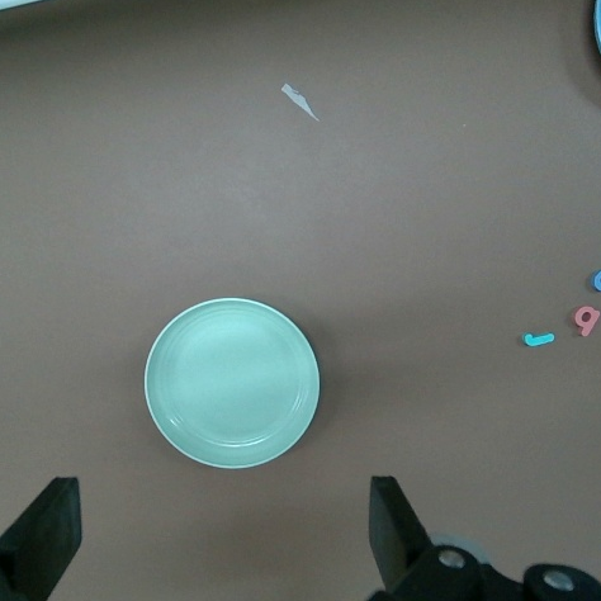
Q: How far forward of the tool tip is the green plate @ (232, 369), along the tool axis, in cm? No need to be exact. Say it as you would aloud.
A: forty-one centimetres
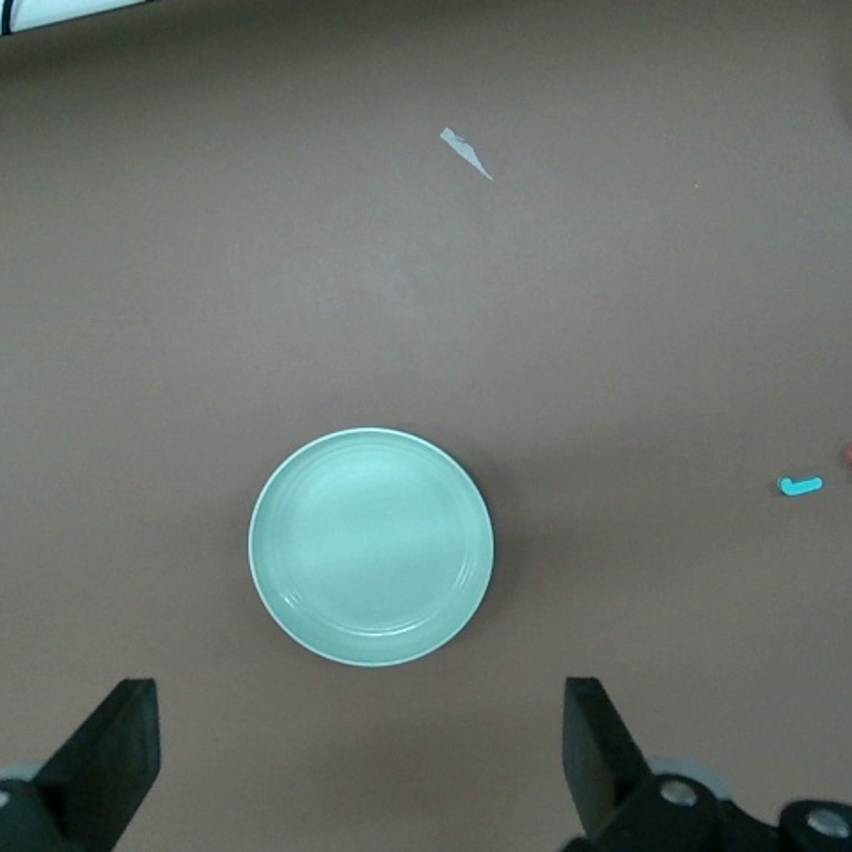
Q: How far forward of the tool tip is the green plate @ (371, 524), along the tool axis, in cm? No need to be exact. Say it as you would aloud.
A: forty-one centimetres
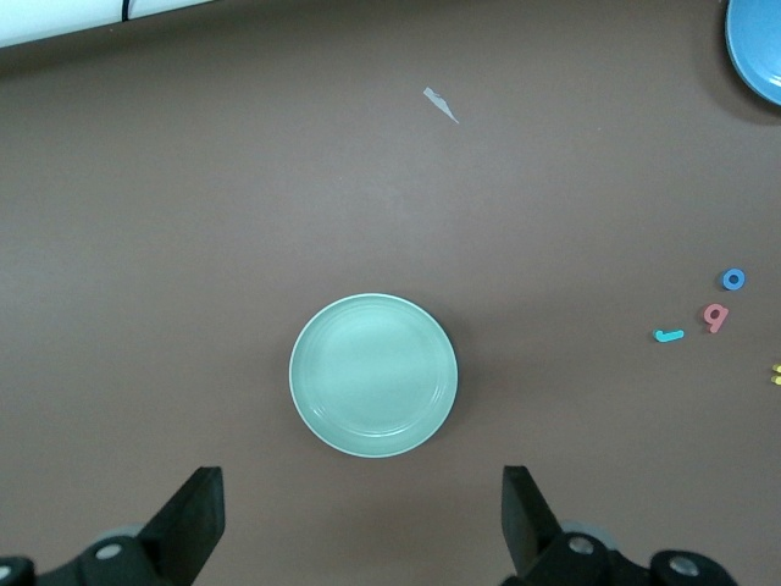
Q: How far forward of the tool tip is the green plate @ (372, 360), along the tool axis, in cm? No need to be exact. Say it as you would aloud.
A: forty-one centimetres
